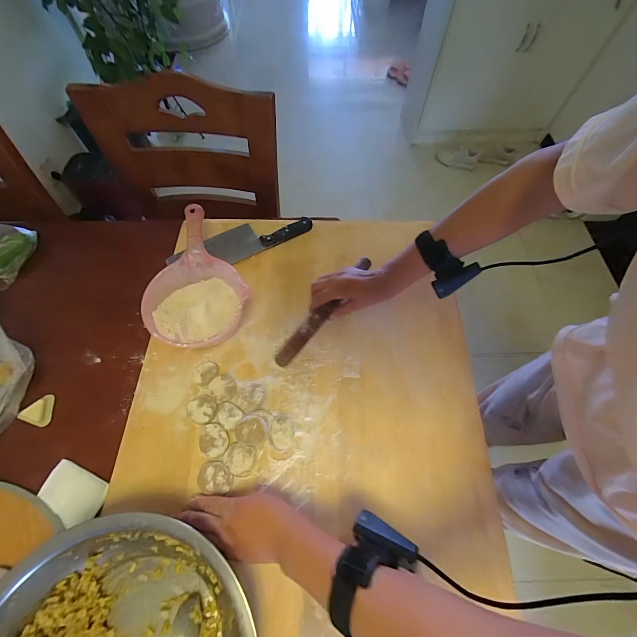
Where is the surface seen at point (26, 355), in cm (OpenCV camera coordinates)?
(-49.4, 6.2, 51.1)

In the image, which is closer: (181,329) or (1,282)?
(181,329)

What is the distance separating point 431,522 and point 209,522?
290mm

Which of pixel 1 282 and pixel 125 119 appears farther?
pixel 125 119

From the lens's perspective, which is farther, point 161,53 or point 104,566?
point 161,53

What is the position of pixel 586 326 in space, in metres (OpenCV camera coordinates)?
(0.367, 0.011, 0.415)

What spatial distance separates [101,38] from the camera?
1.329 m

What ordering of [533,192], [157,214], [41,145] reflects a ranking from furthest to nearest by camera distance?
1. [41,145]
2. [157,214]
3. [533,192]

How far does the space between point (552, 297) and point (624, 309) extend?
1328mm

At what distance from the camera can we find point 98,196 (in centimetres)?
148.5

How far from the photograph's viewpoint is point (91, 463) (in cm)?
48.0

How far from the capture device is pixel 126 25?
1.365 metres

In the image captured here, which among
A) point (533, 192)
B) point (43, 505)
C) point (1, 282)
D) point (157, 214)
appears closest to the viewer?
point (533, 192)

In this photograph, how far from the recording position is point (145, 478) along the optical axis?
1.443ft

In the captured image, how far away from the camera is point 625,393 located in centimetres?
24.4

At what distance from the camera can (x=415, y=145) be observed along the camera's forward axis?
2.152 metres

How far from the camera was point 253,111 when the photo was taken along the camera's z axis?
63.6 centimetres

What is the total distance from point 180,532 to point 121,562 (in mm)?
133

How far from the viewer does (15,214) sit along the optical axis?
66.3cm

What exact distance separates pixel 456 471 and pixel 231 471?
323 millimetres

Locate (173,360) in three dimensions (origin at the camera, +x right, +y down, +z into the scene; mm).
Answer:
(-246, 72, 510)

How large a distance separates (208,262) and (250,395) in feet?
0.763

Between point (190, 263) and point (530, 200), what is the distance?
0.501 meters
